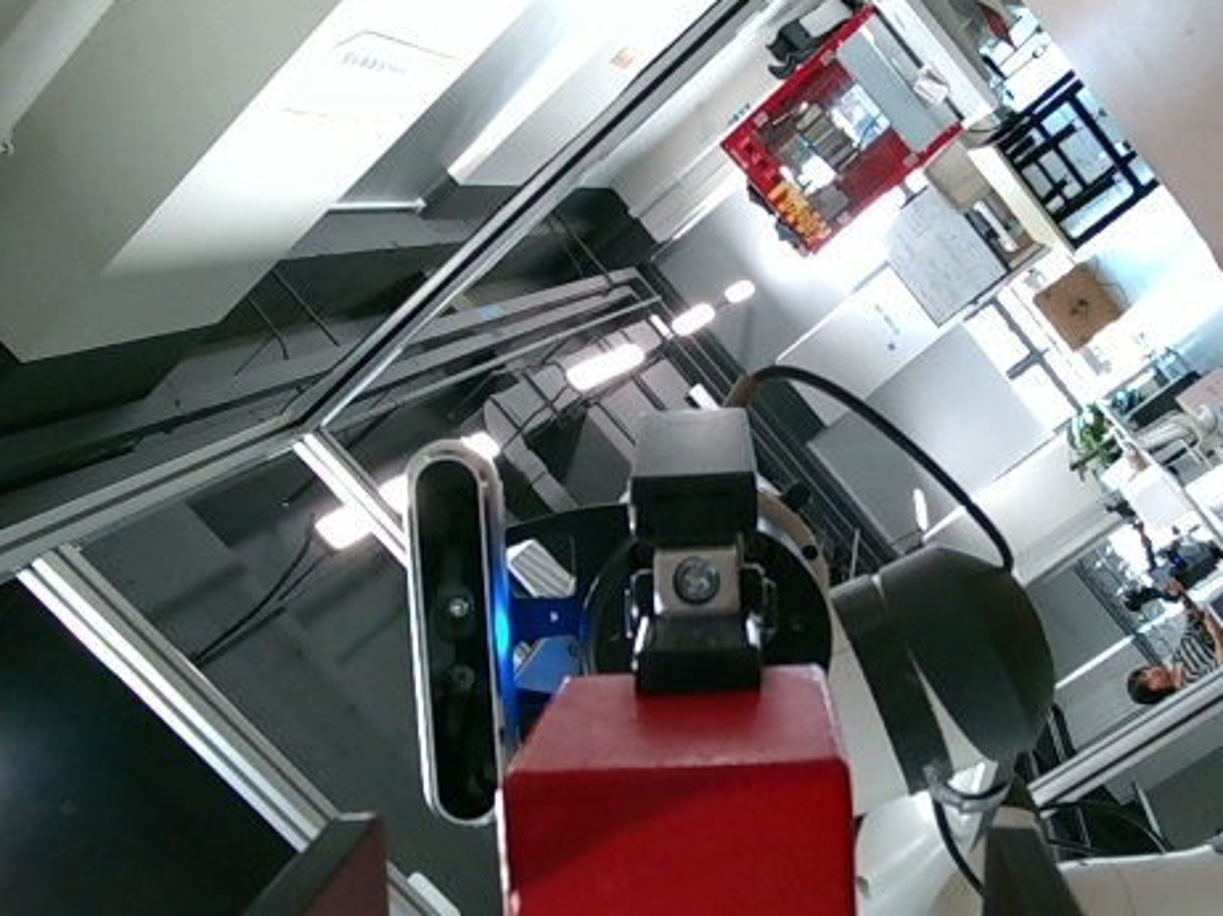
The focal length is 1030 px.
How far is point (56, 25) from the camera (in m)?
2.44
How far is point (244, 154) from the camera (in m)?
2.89
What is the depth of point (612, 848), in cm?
16.9
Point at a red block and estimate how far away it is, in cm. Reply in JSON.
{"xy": [679, 827], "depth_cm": 17.0}
